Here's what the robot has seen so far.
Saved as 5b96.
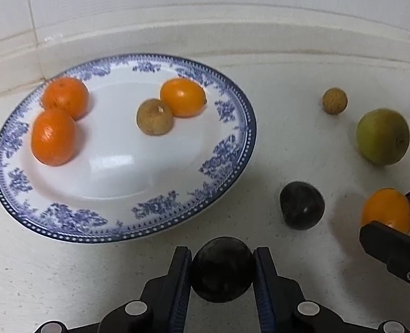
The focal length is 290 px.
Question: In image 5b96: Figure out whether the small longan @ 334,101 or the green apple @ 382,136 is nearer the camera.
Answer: green apple

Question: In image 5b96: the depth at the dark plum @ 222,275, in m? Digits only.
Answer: 0.102

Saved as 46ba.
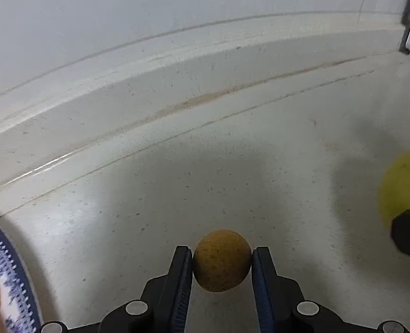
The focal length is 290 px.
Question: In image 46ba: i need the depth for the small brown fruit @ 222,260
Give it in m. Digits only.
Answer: 0.108

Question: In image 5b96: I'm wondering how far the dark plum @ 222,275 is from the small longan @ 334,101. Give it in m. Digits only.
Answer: 0.211

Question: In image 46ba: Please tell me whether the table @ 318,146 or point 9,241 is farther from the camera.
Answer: table @ 318,146

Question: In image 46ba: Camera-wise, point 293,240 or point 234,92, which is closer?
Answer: point 293,240

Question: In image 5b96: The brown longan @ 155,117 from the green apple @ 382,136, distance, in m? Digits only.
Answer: 0.173

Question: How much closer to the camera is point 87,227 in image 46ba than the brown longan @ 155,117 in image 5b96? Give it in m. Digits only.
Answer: 0.045

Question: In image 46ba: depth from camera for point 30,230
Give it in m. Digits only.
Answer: 0.154

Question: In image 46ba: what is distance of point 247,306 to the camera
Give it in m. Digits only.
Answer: 0.125

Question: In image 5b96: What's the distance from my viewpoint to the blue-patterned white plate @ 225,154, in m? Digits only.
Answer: 0.195

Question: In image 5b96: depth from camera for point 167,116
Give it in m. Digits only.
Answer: 0.205

